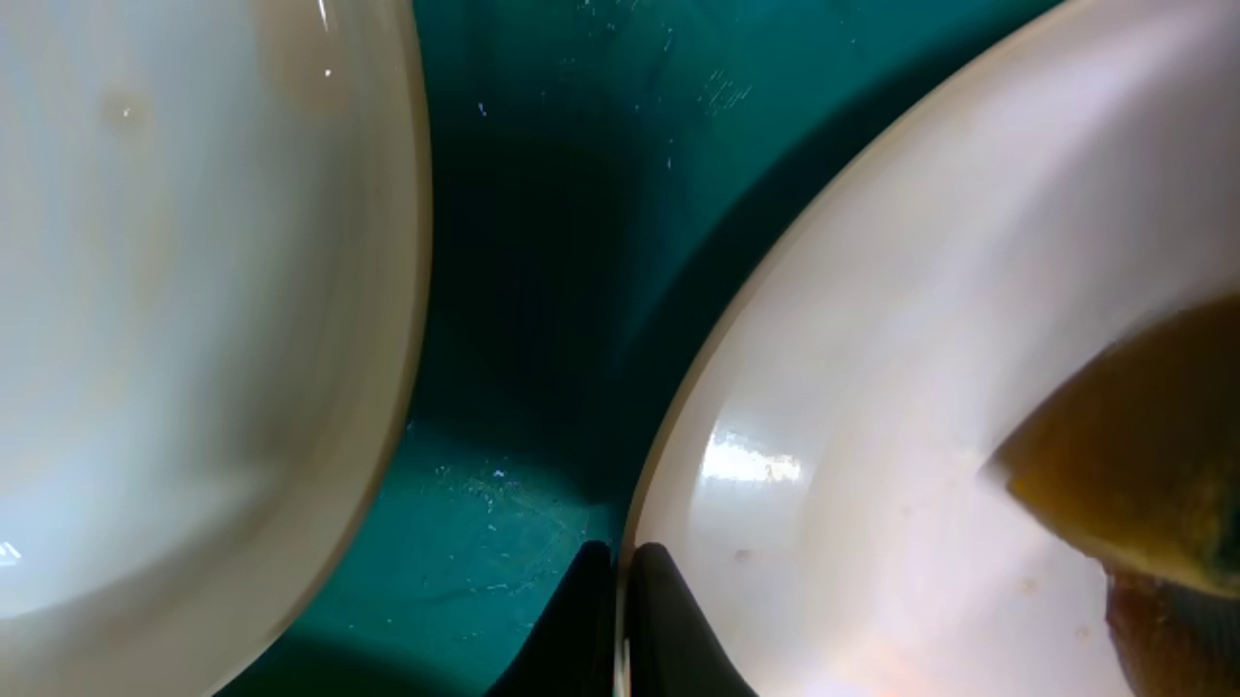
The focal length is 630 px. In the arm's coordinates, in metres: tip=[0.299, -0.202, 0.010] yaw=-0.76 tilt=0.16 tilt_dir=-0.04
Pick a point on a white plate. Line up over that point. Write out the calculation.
White plate: at (874, 388)
Spot straight below the gripper: (608, 520)
Gap right in the image: about 0.044 m
Gap up in the image: about 0.024 m
Image right, in the arm's axes = (cos(yaw), sin(yaw)) = (cos(-0.76), sin(-0.76)) = (0.725, -0.689)
Image up, in the arm's axes = (-sin(yaw), cos(yaw)) = (0.689, 0.725)
Move = gap right * image right + gap up * image up = 0.044 * (0.725, -0.689) + 0.024 * (0.689, 0.725) = (0.048, -0.013) m
Target = tip + move = (0.299, -0.202) + (0.048, -0.013) = (0.347, -0.215) m
Length of the move = sqrt(0.048^2 + (-0.013)^2) = 0.050 m
Lined up before moving (within 0.02 m)? 0.050 >= 0.02, so no
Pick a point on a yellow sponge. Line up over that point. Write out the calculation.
Yellow sponge: at (1144, 465)
Spot straight below the gripper: (608, 520)
Gap right in the image: about 0.088 m
Gap up in the image: about 0.012 m
Image right, in the arm's axes = (cos(yaw), sin(yaw)) = (cos(-0.76), sin(-0.76)) = (0.725, -0.689)
Image up, in the arm's axes = (-sin(yaw), cos(yaw)) = (0.689, 0.725)
Move = gap right * image right + gap up * image up = 0.088 * (0.725, -0.689) + 0.012 * (0.689, 0.725) = (0.072, -0.052) m
Target = tip + move = (0.299, -0.202) + (0.072, -0.052) = (0.371, -0.254) m
Length of the move = sqrt(0.072^2 + (-0.052)^2) = 0.089 m
Lined up before moving (within 0.02 m)? 0.089 >= 0.02, so no
